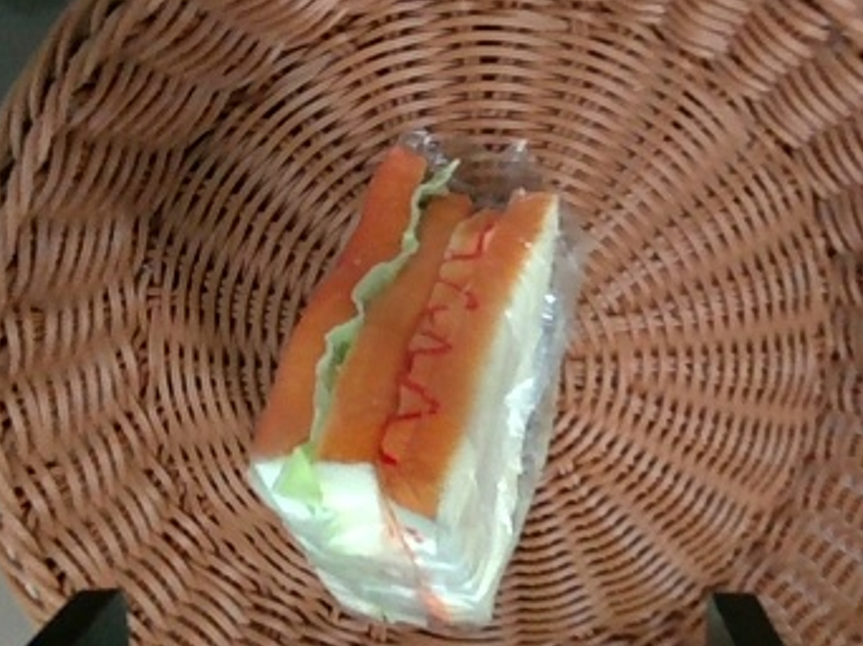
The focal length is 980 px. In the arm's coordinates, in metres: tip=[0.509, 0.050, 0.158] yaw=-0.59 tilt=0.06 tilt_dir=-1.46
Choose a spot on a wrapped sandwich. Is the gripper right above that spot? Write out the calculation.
Wrapped sandwich: pixel (417, 384)
Spot straight below the gripper: (430, 536)
Gap right in the picture ~ -0.003 m
Gap up in the picture ~ 0.024 m
Picture right, in the arm's axes = (cos(yaw), sin(yaw)) = (cos(-0.59), sin(-0.59)) = (0.831, -0.556)
Picture up, in the arm's axes = (-sin(yaw), cos(yaw)) = (0.556, 0.831)
Move = gap right * picture right + gap up * picture up = -0.003 * (0.831, -0.556) + 0.024 * (0.556, 0.831) = (0.011, 0.022) m
Goal = tip + move = (0.509, 0.050) + (0.011, 0.022) = (0.520, 0.072) m
Distance to move = sqrt(0.011**2 + 0.022**2) = 0.025 m
Lined up (within 0.02 m)? 0.025 >= 0.02, so no
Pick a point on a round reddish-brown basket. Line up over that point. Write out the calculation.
Round reddish-brown basket: pixel (770, 132)
Spot straight below the gripper: (430, 536)
Gap right in the picture ~ 0.100 m
Gap up in the picture ~ 0.072 m
Picture right, in the arm's axes = (cos(yaw), sin(yaw)) = (cos(-0.59), sin(-0.59)) = (0.831, -0.556)
Picture up, in the arm's axes = (-sin(yaw), cos(yaw)) = (0.556, 0.831)
Move = gap right * picture right + gap up * picture up = 0.100 * (0.831, -0.556) + 0.072 * (0.556, 0.831) = (0.123, 0.004) m
Goal = tip + move = (0.509, 0.050) + (0.123, 0.004) = (0.632, 0.054) m
Distance to move = sqrt(0.123**2 + 0.004**2) = 0.123 m
Lined up to begin with (within 0.02 m)? 0.123 >= 0.02, so no
